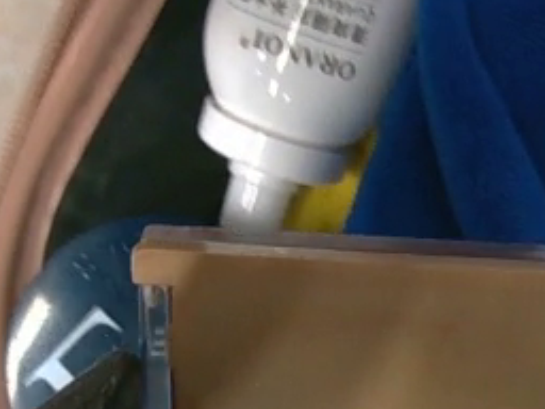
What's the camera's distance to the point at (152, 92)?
Around 8.6 in.
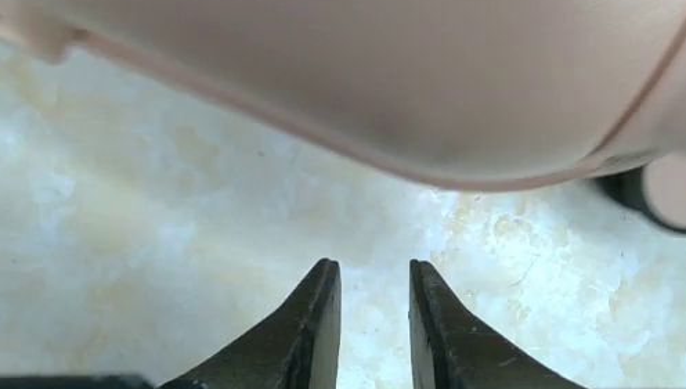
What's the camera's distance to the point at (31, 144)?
Around 11.8 in.
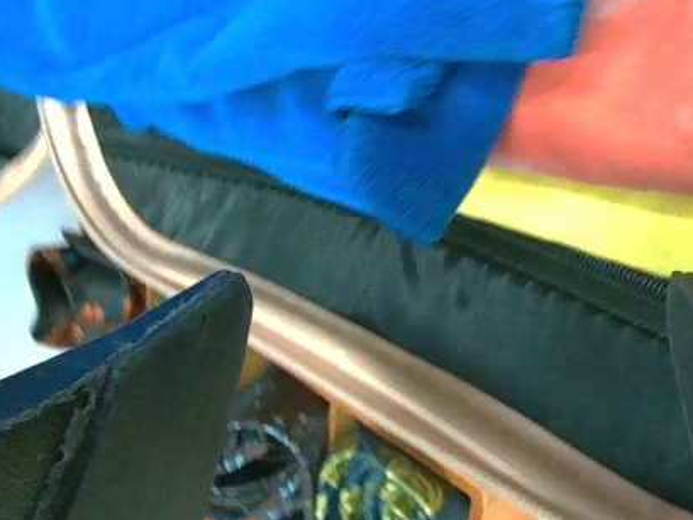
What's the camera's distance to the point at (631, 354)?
Around 7.0 in.
